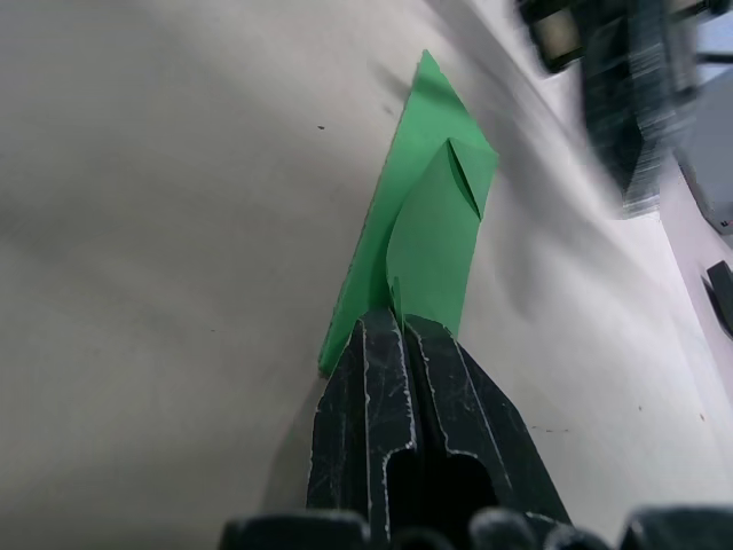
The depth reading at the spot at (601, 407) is 15.2 centimeters.
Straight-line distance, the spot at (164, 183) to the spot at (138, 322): 2.8 centimeters.
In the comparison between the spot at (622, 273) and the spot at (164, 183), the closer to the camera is the spot at (164, 183).
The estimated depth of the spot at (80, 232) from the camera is 7.5 centimeters.
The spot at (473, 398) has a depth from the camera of 6.6 centimeters.
